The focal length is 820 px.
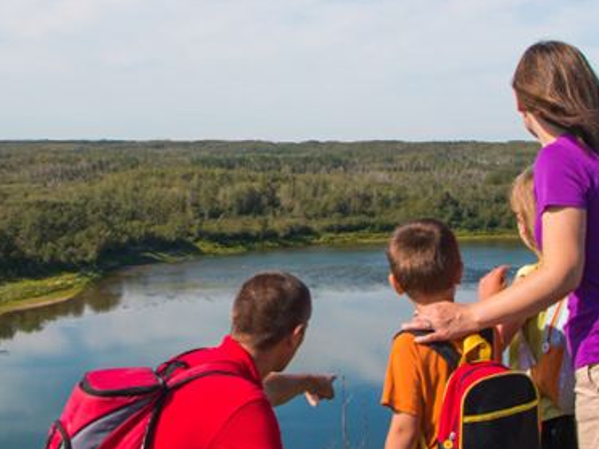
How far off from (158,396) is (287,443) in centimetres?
1429

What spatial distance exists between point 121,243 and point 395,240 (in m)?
50.4

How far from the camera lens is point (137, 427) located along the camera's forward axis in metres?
1.76

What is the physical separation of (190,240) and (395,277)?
5469 cm

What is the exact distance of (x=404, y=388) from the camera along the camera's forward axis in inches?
82.5

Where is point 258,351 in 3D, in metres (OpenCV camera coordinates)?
(-0.10, 0.32, 2.04)

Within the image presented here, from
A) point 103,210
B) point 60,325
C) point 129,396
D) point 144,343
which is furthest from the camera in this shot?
point 103,210

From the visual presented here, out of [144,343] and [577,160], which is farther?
[144,343]

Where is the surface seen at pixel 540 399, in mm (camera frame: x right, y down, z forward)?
(624, 457, 2177)

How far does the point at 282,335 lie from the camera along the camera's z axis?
6.77ft

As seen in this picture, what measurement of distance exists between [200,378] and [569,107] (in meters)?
1.02

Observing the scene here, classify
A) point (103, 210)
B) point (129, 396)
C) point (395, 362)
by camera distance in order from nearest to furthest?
point (129, 396) < point (395, 362) < point (103, 210)

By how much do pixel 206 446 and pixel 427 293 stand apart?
0.76 m

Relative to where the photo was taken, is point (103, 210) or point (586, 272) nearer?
point (586, 272)

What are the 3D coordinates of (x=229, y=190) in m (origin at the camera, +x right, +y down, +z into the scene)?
(-6.23, -2.98, 72.60)

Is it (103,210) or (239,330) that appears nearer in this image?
(239,330)

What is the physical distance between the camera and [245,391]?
1762 mm

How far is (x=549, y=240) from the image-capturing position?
1790mm

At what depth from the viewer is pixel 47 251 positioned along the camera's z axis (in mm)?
43721

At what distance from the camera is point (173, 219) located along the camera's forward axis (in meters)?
60.8

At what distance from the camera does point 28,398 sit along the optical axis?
780 inches

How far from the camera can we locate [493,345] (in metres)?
2.11

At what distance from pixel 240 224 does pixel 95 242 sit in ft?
48.2
